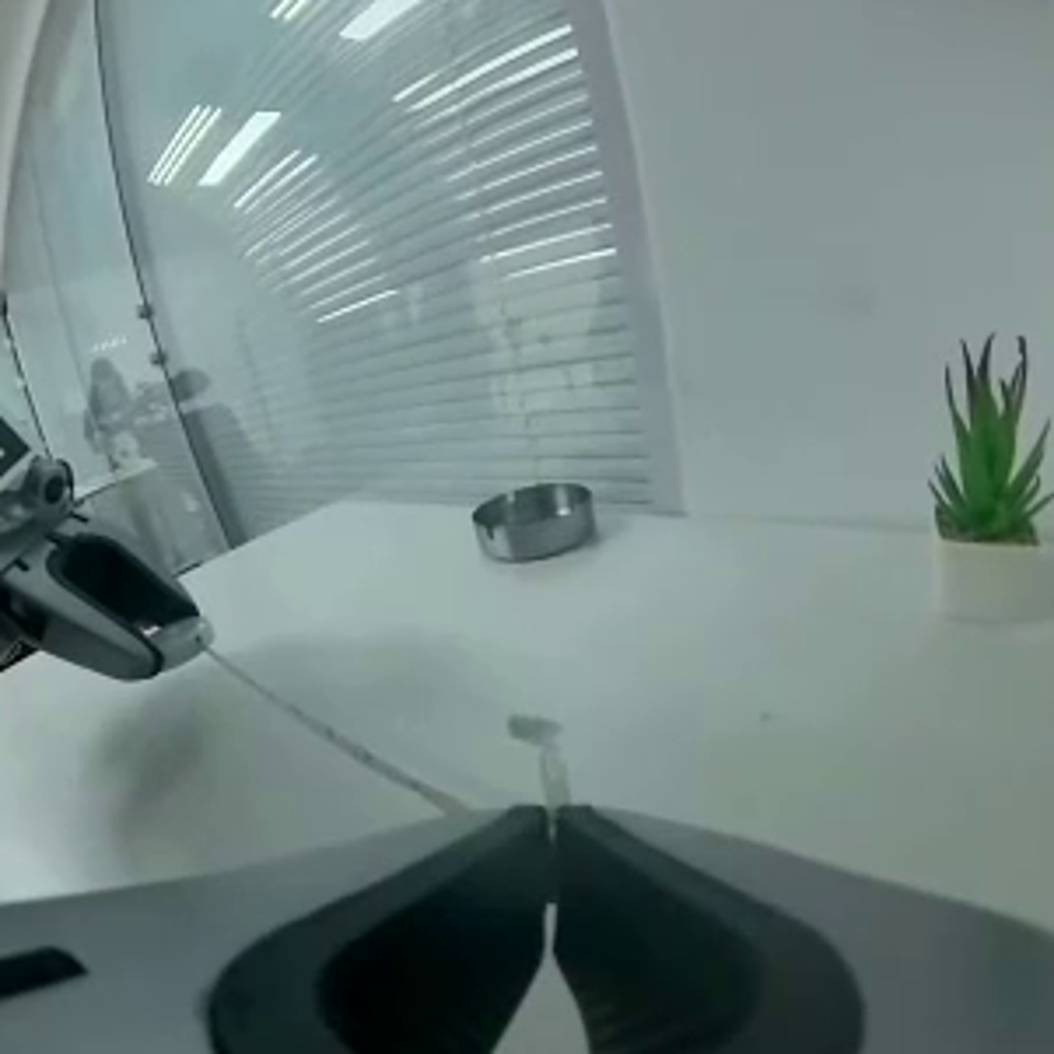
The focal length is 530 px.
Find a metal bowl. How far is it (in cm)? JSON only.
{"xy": [562, 527], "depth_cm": 42.6}
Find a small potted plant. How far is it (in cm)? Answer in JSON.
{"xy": [992, 576], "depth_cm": 21.6}
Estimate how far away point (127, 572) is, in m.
0.29
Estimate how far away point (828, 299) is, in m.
0.30
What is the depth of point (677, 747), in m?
0.21
